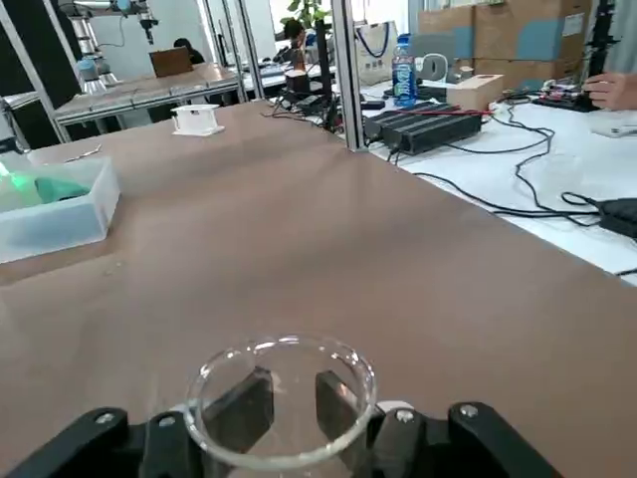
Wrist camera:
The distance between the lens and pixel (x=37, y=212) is 28.1 inches.
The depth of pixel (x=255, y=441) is 4.8 inches.
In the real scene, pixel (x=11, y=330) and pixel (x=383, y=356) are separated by 21.2 inches, point to point.
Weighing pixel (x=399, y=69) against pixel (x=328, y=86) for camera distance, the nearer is pixel (x=399, y=69).
